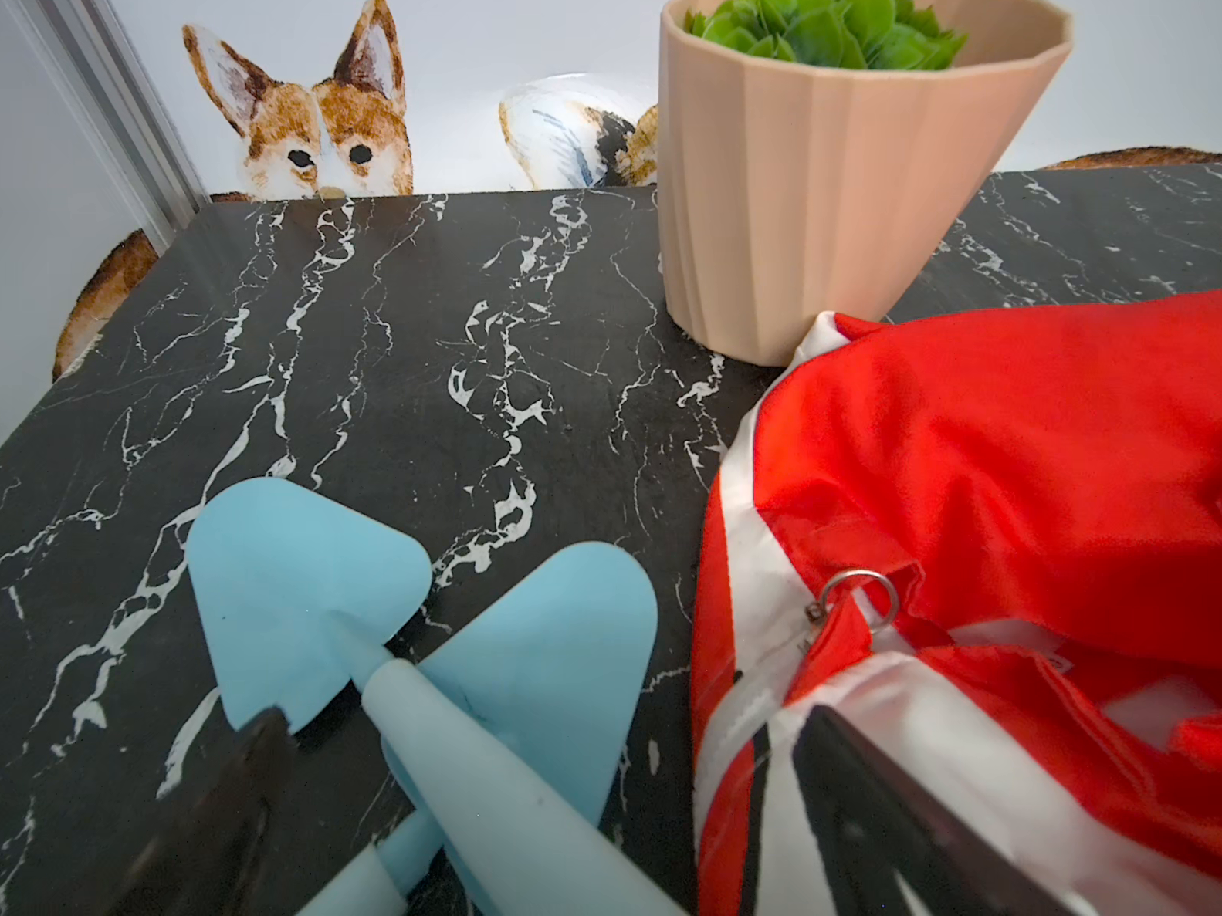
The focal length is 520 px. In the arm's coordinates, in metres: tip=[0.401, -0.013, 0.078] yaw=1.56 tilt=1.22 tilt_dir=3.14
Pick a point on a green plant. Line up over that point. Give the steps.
Green plant: pixel (861, 30)
Where the gripper would land: (557, 785)
Offset right in the image ≈ 0.105 m
Offset up in the image ≈ 0.179 m
Image right, in the arm's axes = (cos(yaw), sin(yaw)) = (cos(1.56), sin(1.56)) = (0.011, 1.000)
Image up, in the arm's axes = (-sin(yaw), cos(yaw)) = (-1.000, 0.011)
Move = offset right · image right + offset up · image up = 0.105 · (0.011, 1.000) + 0.179 · (-1.000, 0.011) = (-0.178, 0.107) m
New position = tip + move = (0.401, -0.013) + (-0.178, 0.107) = (0.223, 0.094) m
Length of the move = √((-0.178)² + 0.107²) = 0.208 m
Lined up before moving (within 0.02 m)? 0.208 ≥ 0.02, so no
